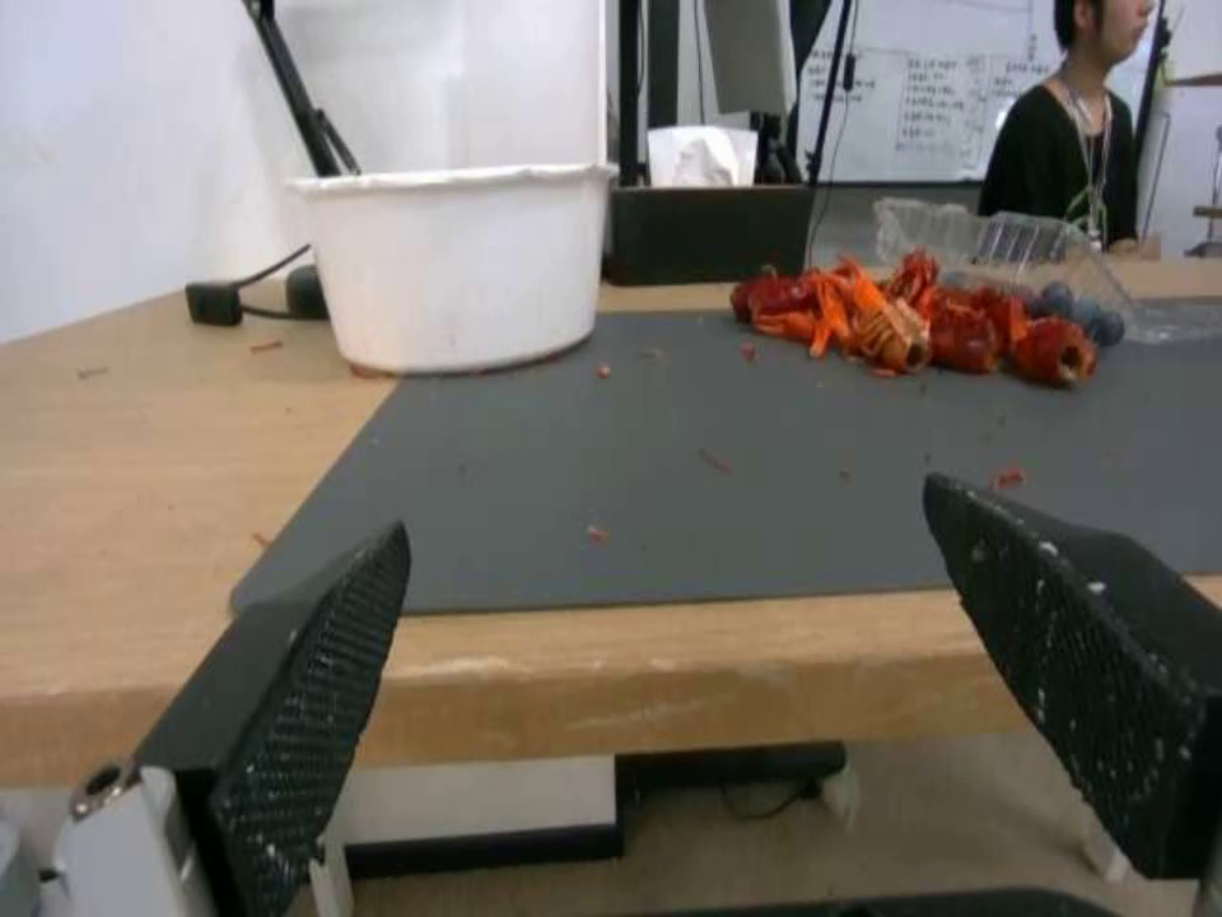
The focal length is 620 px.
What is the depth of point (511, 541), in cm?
24.1
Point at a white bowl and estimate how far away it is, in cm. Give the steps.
Pixel: (460, 269)
Opposite edges: (321, 278), (599, 262)
Size in pixels = √((599 − 321)² + (278 − 262)²) = 278 px
Real size ≈ 18.6 cm
Depth = focal length × real size / size in pixels = 620 × 18.6 / 278 = 41.5 cm
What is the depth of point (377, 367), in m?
0.416
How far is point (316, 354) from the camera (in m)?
0.476
